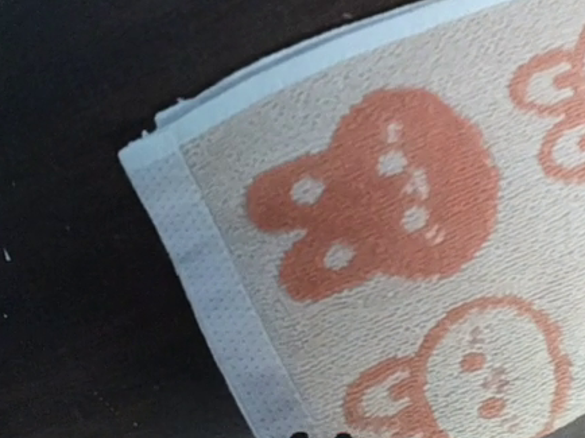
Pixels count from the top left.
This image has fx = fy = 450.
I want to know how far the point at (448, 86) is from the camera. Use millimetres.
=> Approximately 111 mm
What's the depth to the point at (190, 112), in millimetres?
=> Approximately 113 mm
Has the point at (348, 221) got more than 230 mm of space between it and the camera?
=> No
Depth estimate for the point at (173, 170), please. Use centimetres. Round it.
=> Approximately 11 cm
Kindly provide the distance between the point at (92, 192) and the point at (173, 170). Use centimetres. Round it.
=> Approximately 3 cm
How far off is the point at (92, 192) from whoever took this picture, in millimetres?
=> Approximately 128 mm
